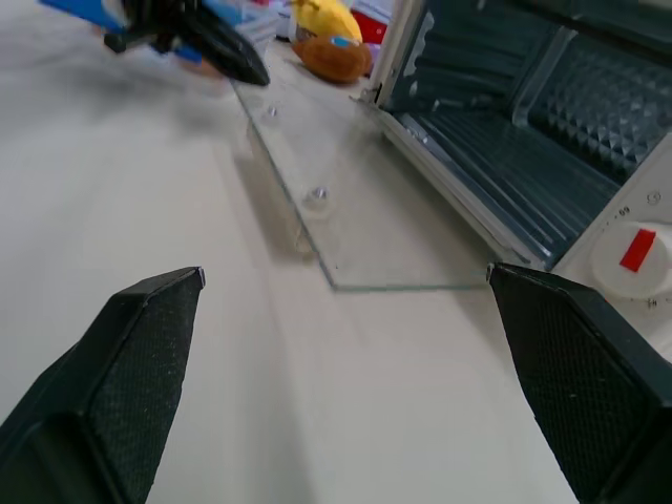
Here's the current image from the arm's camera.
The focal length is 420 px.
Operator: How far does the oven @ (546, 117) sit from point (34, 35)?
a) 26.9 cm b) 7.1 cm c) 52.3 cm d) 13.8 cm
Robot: c
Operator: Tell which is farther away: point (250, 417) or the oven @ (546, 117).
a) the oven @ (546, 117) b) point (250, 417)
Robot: a
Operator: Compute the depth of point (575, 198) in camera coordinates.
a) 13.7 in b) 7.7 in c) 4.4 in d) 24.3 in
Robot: a
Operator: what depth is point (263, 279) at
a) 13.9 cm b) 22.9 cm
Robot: b
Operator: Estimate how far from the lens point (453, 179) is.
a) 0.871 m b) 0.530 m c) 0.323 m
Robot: c
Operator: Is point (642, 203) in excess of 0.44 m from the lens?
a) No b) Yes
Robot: a
